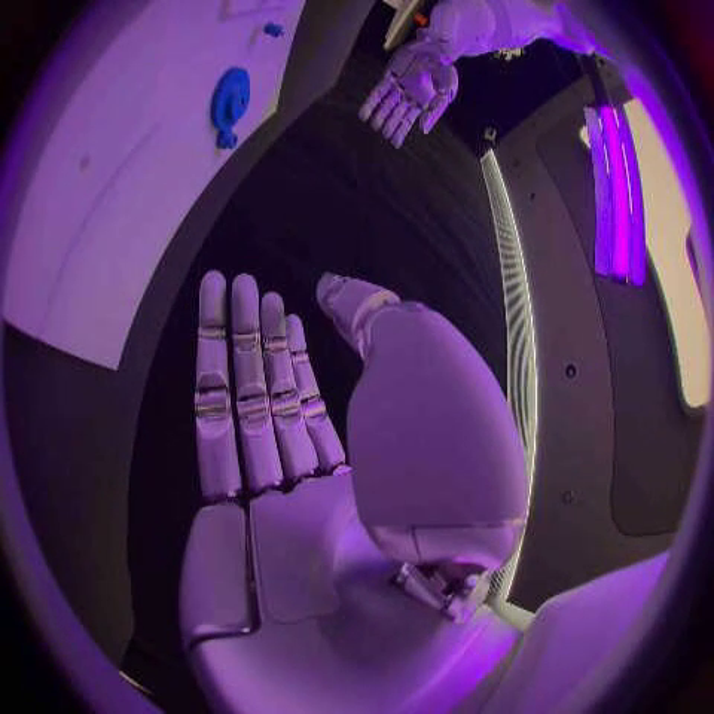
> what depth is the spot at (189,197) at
around 15.2 cm
